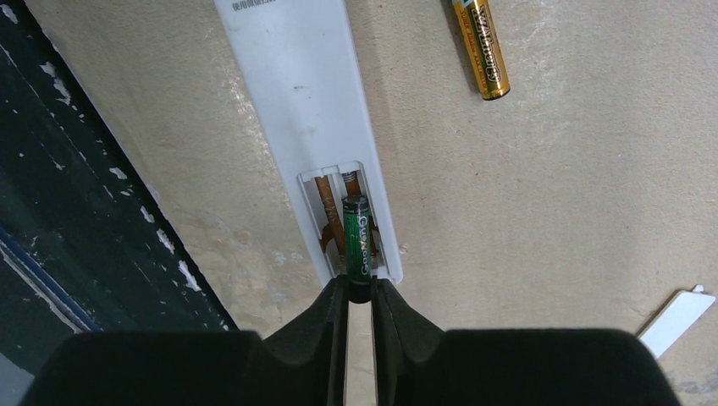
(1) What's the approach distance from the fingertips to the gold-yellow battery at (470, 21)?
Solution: Estimated 0.041 meters.
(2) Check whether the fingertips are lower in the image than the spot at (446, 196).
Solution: Yes.
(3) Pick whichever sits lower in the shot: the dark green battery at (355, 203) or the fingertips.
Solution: In the shot, the fingertips appear lower than the dark green battery at (355, 203).
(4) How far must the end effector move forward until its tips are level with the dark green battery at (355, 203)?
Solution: 0.009 meters in the pointing direction.
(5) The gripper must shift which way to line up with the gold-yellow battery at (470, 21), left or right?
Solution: Hmm, right.
